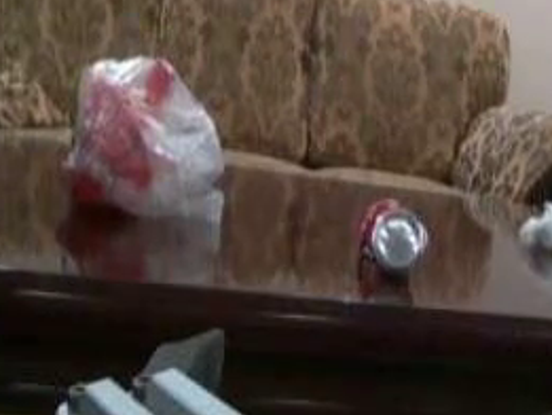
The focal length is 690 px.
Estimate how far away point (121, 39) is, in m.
2.279
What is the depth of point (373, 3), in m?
2.533
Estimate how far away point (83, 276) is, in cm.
58.5
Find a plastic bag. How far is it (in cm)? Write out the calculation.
Pixel: (146, 157)
Edge pixels: (74, 132), (218, 140)
Size in pixels = √((218 - 74)² + (140 - 132)²) = 144 px
Physical size ≈ 16.3 cm
Distance from the camera = focal length × physical size / size in pixels = 690 × 16.3 / 144 = 78.1 cm
